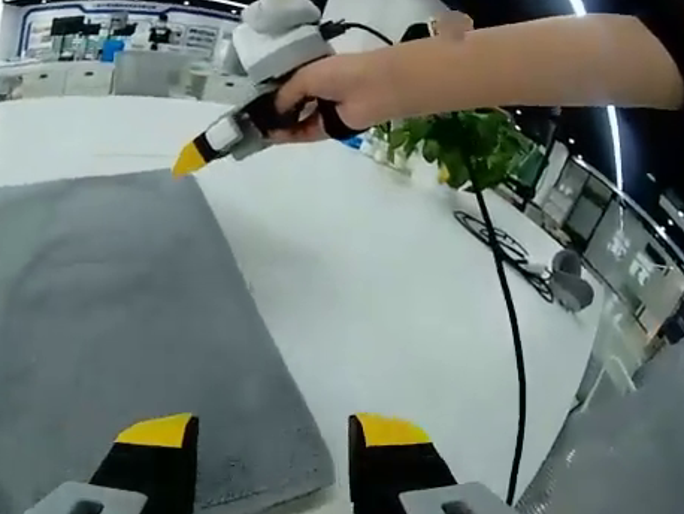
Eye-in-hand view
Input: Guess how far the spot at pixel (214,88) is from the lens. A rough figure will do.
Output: 226cm
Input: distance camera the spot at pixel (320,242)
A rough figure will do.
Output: 35cm
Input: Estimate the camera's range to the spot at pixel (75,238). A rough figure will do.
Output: 20cm
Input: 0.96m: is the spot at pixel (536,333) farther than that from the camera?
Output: No
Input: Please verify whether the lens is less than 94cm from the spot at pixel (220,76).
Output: No
